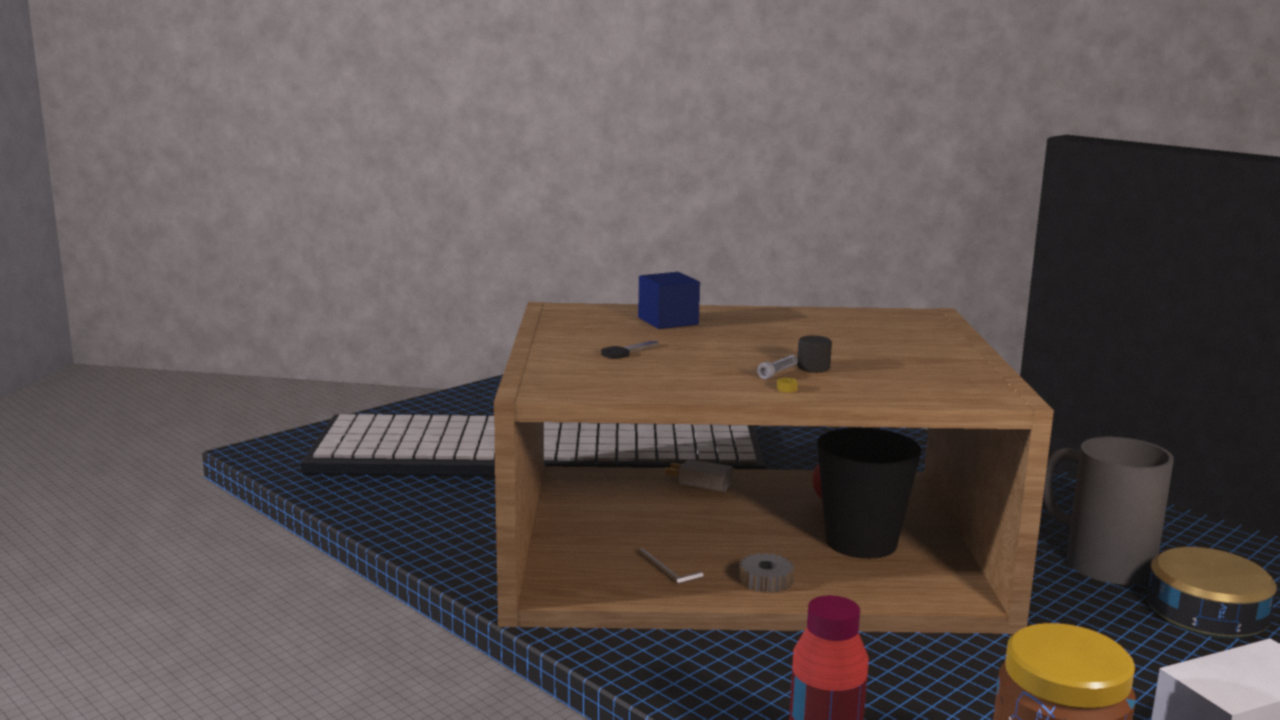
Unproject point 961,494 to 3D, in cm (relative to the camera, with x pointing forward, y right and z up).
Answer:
(100.7, 26.5, -11.1)

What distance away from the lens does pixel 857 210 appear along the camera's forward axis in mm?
3524

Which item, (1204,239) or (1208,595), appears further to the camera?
(1204,239)

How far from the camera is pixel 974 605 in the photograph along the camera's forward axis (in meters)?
0.89

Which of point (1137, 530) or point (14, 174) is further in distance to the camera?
point (14, 174)

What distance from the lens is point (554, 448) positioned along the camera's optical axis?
1167 mm

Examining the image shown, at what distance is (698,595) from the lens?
0.90 m

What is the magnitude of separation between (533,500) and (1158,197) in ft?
5.05

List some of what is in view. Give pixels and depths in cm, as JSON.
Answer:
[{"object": "block", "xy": [668, 300], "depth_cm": 100.4}, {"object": "gear", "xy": [766, 572], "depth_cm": 90.9}]

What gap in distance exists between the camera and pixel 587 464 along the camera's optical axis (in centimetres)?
113.9

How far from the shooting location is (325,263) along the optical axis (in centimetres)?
384.1

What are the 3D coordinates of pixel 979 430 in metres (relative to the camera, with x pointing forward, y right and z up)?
(0.958, 0.266, -0.055)

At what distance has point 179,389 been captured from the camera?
3.85m

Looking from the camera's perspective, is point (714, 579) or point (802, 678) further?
point (714, 579)

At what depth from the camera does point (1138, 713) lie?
0.79m

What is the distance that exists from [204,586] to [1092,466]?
2.14 metres

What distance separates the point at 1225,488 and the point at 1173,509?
46.42 inches

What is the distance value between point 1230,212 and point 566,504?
1489 millimetres
